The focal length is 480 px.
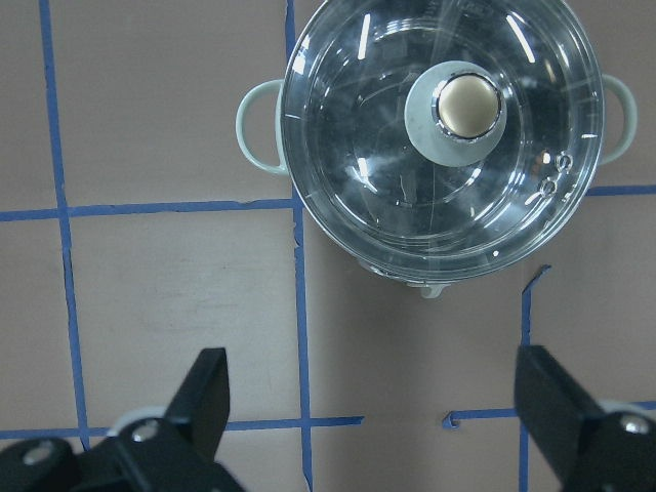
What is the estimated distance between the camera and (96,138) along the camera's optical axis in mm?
481

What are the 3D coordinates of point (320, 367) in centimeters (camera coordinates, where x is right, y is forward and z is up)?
(-1.1, 49.8, -12.5)

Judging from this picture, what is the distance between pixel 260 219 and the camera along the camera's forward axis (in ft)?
1.61

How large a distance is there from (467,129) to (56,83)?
416mm

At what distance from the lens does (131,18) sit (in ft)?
1.56

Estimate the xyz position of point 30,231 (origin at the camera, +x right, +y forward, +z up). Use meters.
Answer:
(-0.306, 0.484, 0.017)

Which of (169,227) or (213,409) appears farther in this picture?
(169,227)

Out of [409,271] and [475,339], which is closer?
[409,271]

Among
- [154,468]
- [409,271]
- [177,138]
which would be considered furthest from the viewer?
[177,138]

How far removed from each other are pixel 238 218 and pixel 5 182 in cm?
23.8

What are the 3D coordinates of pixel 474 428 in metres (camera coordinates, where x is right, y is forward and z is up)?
(0.152, 0.504, -0.192)

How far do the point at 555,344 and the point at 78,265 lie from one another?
1.650ft

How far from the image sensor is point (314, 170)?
0.36m

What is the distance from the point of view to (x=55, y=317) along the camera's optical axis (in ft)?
1.60

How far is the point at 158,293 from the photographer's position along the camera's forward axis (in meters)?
0.49

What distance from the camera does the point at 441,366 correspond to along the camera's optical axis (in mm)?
500

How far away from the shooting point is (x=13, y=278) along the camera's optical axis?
1.592 ft

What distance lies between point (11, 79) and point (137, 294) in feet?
0.82

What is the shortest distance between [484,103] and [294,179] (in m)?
0.14

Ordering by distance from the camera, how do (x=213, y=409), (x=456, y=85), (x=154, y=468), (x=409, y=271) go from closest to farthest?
(x=154, y=468), (x=213, y=409), (x=456, y=85), (x=409, y=271)

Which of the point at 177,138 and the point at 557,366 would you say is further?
the point at 177,138

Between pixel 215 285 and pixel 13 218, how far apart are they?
0.21 metres

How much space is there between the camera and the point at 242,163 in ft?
1.59
